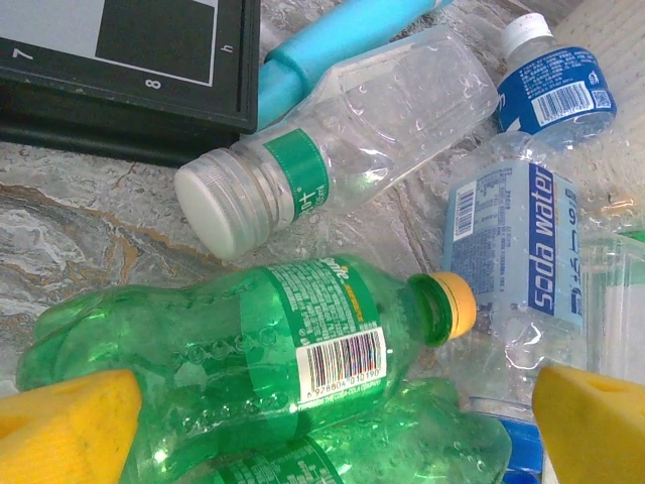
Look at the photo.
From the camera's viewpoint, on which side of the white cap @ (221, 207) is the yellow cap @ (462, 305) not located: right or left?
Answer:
left
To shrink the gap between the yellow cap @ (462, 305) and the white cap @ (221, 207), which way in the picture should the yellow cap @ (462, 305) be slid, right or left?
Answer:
left
